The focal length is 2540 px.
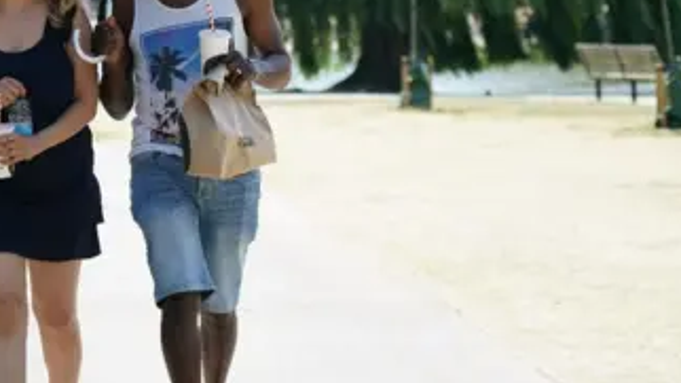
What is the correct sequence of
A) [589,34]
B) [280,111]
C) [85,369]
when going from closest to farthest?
[85,369] → [280,111] → [589,34]

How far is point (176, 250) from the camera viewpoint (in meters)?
7.59

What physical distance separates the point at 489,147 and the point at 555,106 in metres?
9.42

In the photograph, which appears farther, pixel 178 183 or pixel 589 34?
pixel 589 34

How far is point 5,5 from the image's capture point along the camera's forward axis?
25.3ft

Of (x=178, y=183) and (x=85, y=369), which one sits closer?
(x=178, y=183)

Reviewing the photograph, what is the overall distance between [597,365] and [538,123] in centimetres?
1998

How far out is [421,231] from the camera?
1679cm

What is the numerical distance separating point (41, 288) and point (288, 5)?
35.1 m

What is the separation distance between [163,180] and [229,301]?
482 millimetres

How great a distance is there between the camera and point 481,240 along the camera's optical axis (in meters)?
16.1

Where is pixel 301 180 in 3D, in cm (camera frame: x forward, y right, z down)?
(2193, -34, -9)

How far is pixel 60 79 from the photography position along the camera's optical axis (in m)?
7.67

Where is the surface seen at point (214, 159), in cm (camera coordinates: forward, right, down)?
(750, -37, -9)

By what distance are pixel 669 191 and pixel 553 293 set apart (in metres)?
6.72

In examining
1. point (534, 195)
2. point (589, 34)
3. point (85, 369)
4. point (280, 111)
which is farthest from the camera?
point (589, 34)

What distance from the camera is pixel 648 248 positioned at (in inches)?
606

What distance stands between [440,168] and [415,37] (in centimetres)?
1674

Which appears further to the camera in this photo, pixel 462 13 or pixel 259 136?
pixel 462 13

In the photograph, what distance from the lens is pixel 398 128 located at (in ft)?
99.6

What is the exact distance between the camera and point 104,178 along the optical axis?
73.2 feet

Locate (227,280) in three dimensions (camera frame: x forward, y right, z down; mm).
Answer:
(7794, -347, 273)

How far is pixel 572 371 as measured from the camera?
10.3 m
